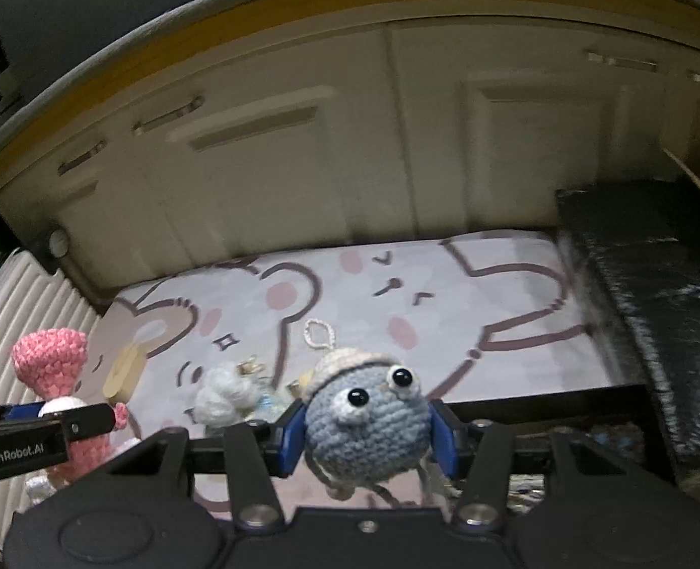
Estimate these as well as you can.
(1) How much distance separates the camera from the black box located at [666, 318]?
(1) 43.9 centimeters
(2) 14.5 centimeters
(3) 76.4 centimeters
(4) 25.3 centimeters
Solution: 4
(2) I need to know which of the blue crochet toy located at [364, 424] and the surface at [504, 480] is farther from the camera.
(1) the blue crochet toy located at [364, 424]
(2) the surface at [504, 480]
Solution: 1
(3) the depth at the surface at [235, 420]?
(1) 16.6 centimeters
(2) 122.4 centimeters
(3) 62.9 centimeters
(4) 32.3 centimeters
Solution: 4
